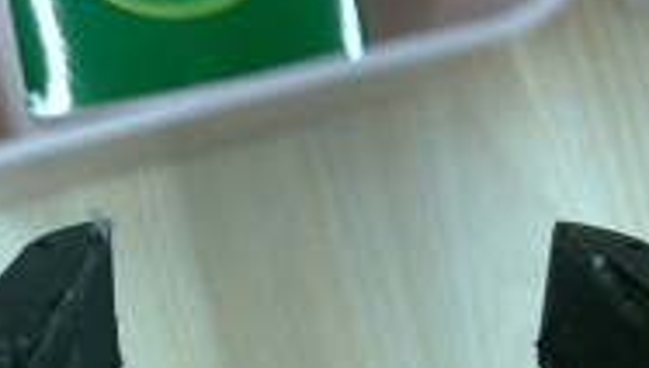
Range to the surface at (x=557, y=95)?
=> Approx. 10.4 inches.
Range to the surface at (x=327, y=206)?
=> Approx. 9.8 inches.
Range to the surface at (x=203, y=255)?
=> Approx. 9.4 inches.
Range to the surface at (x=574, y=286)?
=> Approx. 3.6 inches.
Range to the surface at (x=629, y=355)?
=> Approx. 3.2 inches.
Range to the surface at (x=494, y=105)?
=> Approx. 10.2 inches.
